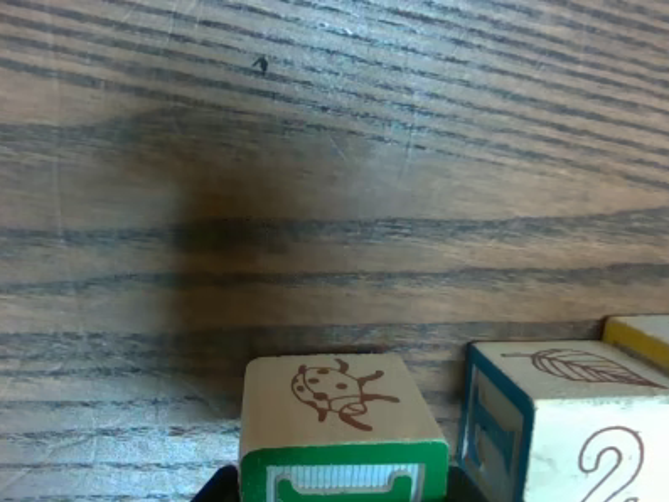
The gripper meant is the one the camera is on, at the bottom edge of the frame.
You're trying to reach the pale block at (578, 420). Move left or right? Right.
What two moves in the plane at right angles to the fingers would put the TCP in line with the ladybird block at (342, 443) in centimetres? 0.3 centimeters to the right, 2.1 centimeters up.
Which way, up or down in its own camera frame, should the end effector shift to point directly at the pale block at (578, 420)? Up.
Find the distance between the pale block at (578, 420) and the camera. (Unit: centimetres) 8.8 centimeters.
